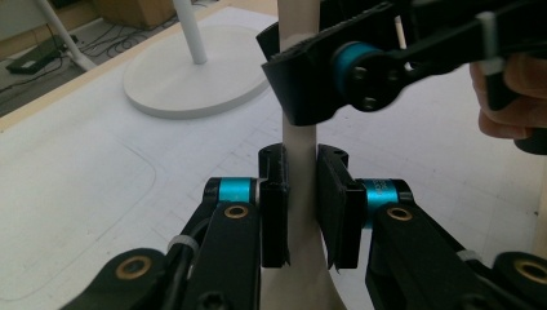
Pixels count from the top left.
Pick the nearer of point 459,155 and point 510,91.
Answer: Point 510,91
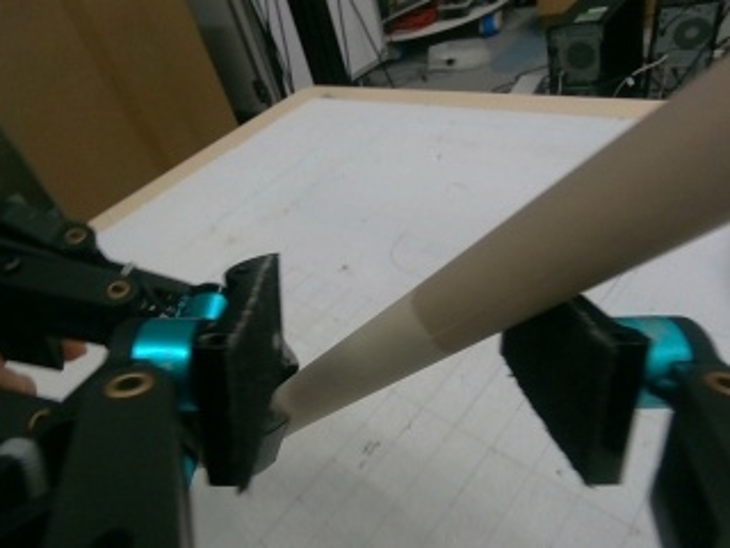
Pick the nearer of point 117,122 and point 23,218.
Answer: Point 23,218
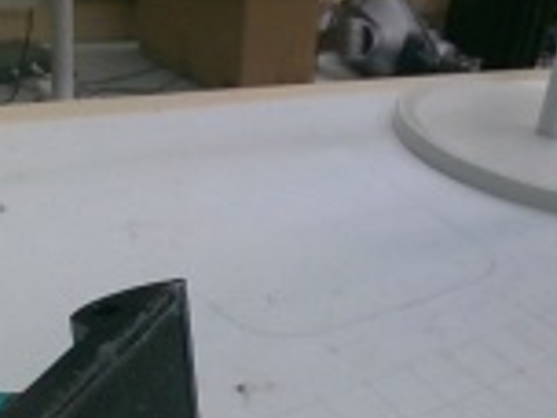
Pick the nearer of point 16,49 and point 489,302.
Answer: Point 489,302
